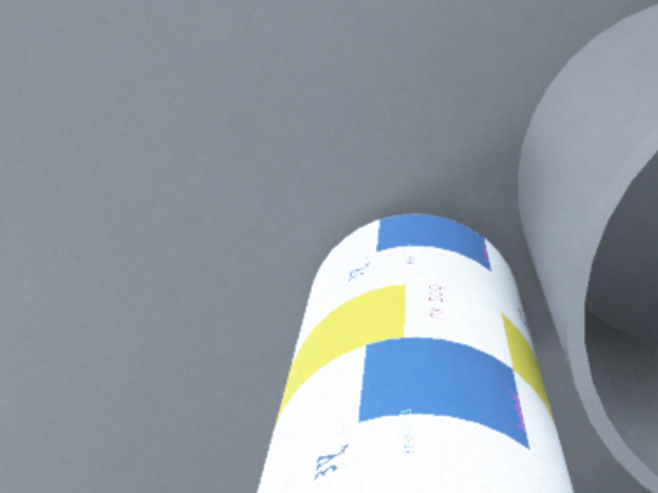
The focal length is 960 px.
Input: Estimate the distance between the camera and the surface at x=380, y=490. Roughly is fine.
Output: Approximately 0.12 m
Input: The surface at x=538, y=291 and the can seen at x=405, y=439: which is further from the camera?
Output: The surface at x=538, y=291
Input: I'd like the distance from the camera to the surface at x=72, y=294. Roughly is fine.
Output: Approximately 0.25 m
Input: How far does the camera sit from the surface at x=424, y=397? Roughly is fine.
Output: Approximately 0.15 m
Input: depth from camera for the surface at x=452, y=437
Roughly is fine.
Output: Approximately 0.14 m
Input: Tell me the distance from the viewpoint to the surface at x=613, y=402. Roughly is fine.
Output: Approximately 0.18 m
